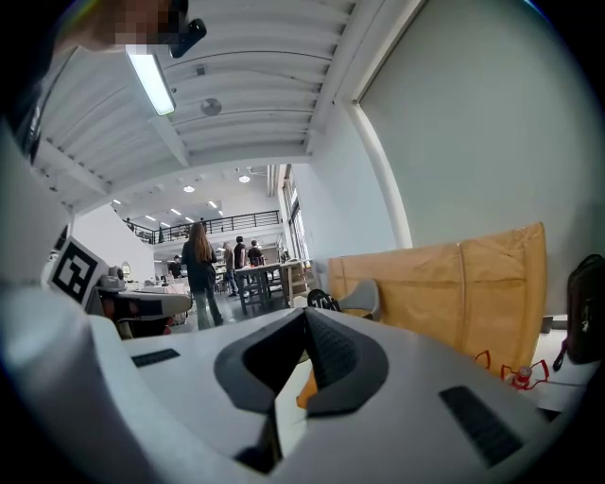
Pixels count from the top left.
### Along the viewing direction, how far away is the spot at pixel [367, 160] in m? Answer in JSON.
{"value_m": 1.04}

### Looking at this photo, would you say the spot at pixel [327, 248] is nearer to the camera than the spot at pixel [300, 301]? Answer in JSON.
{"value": true}

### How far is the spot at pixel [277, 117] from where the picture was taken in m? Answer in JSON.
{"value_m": 1.52}

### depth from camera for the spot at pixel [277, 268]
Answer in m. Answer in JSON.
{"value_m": 2.39}

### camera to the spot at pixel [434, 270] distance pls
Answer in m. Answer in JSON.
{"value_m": 0.63}

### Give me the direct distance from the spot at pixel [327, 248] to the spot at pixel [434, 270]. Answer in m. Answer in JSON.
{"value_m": 1.57}

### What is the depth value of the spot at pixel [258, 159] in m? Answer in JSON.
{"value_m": 1.91}

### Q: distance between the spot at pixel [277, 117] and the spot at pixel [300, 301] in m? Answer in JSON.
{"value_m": 2.91}

